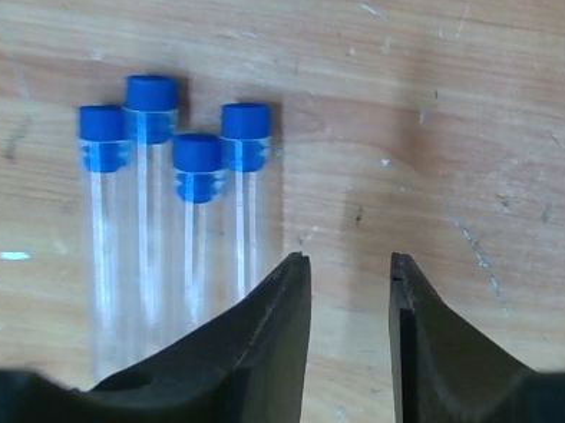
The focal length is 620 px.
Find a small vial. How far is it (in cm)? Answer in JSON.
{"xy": [251, 197], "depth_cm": 17.4}
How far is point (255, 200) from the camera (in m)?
0.174
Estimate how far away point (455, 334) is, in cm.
9.4
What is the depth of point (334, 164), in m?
0.171
